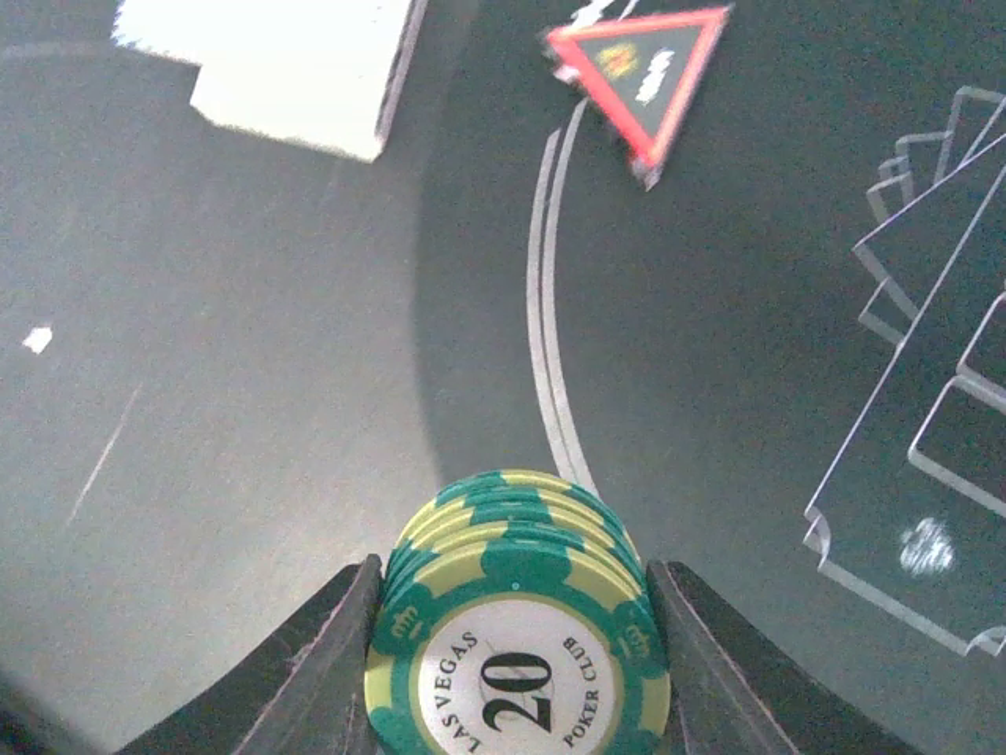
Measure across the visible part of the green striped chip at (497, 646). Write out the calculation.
Real size ≈ 3.7 cm
Endpoints: (371, 646), (660, 646)
Size in pixels = 660 - 371 = 289 px
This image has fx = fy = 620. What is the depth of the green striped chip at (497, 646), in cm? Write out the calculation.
Depth = focal length × real size / size in pixels = 620 × 3.7 / 289 = 7.9 cm
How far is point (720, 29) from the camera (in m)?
0.225
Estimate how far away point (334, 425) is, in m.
0.230
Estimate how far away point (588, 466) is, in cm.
22.4
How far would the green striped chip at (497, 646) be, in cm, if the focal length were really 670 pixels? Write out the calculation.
Depth = focal length × real size / size in pixels = 670 × 3.7 / 289 = 8.6 cm
